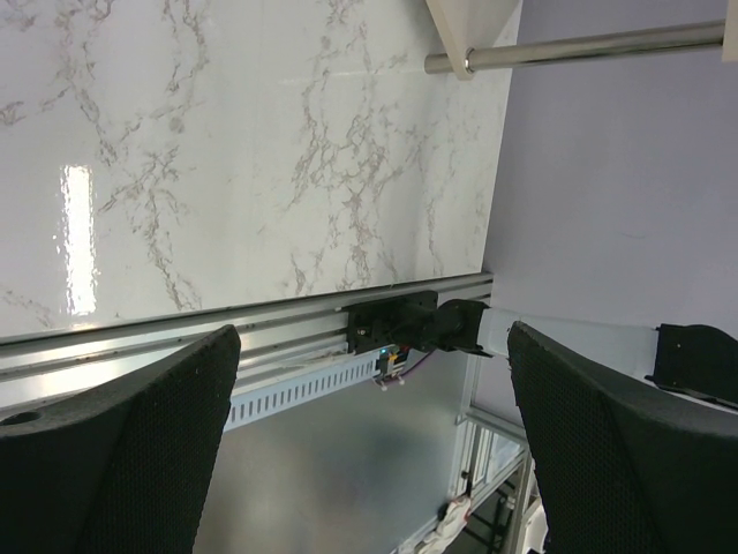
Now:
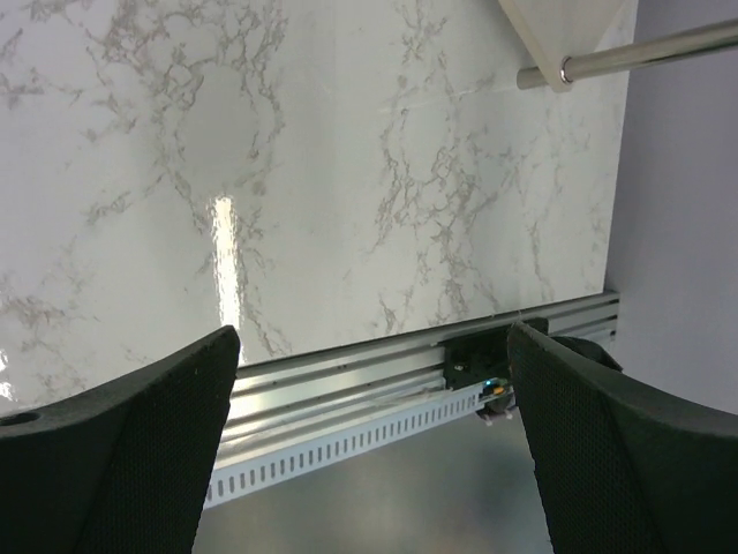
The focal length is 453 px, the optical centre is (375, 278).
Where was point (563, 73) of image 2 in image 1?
[467, 62]
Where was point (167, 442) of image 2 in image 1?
on the gripper
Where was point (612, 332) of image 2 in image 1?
[486, 309]
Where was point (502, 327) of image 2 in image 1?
[399, 296]
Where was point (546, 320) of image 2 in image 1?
[436, 293]
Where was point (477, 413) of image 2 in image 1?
[374, 379]
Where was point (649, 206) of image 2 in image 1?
[521, 197]
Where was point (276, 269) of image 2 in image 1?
[189, 215]
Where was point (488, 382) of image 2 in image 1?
[384, 348]
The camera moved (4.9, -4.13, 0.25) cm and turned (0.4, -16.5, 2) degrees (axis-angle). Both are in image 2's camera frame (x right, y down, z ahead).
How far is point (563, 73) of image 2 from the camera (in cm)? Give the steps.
Match in image 1: (467, 62)
Lens distortion: small
Without the rotation = (467, 62) rotated by (-0.4, 16.5, -2) degrees = (606, 37)
Disparity in x = 606 - 563 = 43 px
Pixels from centre = 606 - 375 = 231 px
Depth = (focal length · move right - pixels from centre · move ahead) / disparity = (453 · 4.9 - 231 · 0.25) / 43 = (2219.7 - 57.75) / 43 = 2161.95 / 43 = 50.3 cm
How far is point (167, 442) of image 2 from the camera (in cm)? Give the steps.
Match in image 1: it moves with the camera, so can't triangulate
Estimated depth ≈ 10.0 cm
